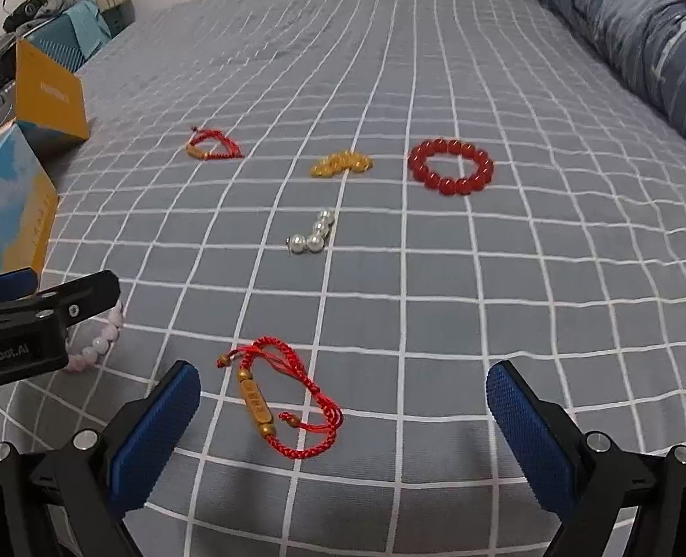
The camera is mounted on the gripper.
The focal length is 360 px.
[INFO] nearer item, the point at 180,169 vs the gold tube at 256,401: the gold tube at 256,401
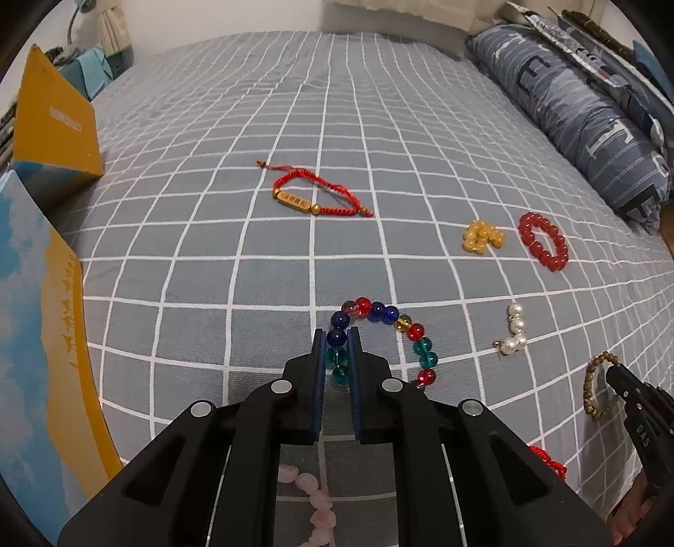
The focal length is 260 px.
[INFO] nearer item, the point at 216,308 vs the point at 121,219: the point at 216,308
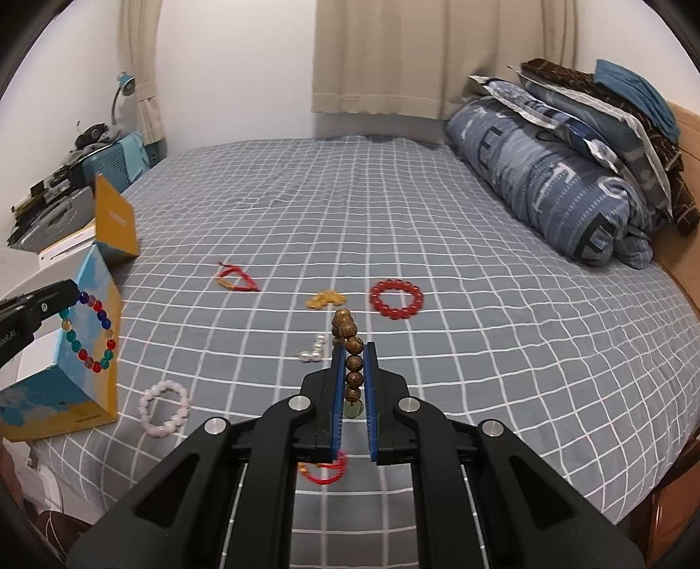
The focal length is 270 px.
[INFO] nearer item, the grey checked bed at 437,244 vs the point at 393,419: the point at 393,419
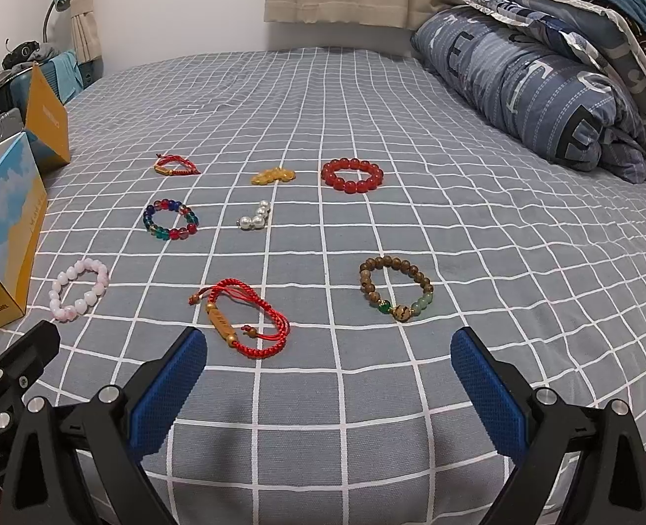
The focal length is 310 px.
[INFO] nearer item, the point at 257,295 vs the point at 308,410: the point at 308,410
